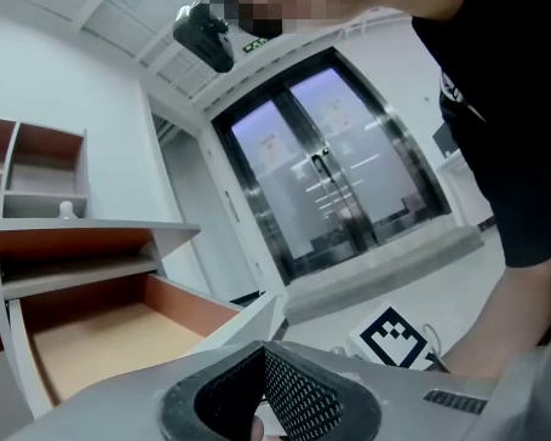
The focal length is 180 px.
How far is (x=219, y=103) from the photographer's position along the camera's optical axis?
228.9 cm

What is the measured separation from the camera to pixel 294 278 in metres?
1.937

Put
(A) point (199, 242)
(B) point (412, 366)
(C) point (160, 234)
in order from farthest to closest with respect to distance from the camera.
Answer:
(A) point (199, 242) → (C) point (160, 234) → (B) point (412, 366)

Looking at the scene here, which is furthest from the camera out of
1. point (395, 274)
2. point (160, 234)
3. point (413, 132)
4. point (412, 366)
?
point (413, 132)

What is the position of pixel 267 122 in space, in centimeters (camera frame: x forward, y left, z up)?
(219.1, 8.9, 121.3)

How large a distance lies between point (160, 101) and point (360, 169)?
6.614ft

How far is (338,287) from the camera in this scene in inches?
60.48

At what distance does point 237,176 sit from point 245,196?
0.299 m

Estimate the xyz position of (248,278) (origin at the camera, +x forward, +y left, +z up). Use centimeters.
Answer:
(194.1, 29.3, -63.8)

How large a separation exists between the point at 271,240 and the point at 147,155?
1.454 meters

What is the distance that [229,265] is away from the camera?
199.8cm

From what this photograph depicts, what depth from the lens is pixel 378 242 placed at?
1.742 m

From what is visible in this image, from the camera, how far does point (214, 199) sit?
212.8cm

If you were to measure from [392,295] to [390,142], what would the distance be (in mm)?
1526

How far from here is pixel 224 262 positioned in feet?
6.615

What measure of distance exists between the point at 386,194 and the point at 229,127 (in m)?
2.058

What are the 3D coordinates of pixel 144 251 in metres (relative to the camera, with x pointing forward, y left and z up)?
(0.247, 0.209, -0.044)

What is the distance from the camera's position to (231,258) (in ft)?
6.566

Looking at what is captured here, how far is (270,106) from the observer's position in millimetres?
2193

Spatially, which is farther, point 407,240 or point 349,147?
point 349,147

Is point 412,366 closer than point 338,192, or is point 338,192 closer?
point 412,366

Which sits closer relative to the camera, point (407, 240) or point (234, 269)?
point (407, 240)

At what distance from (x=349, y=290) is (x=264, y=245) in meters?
0.932
